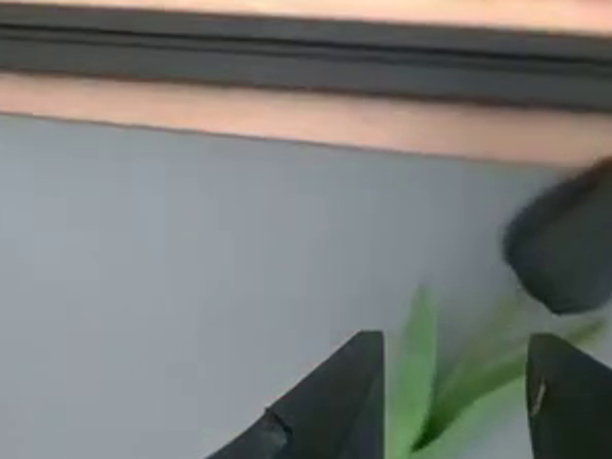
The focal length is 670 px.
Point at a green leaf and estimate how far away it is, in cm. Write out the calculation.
Pixel: (411, 375)
Edge pixels: (408, 456), (415, 294)
Size in the image = √((415 - 408)² + (456 - 294)²) = 162 px
Real size ≈ 4.9 cm
Distance = focal length · real size / size in the image = 670 · 4.9 / 162 = 20.3 cm
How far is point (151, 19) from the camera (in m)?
0.19
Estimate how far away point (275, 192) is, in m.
0.21
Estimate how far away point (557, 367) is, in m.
0.09
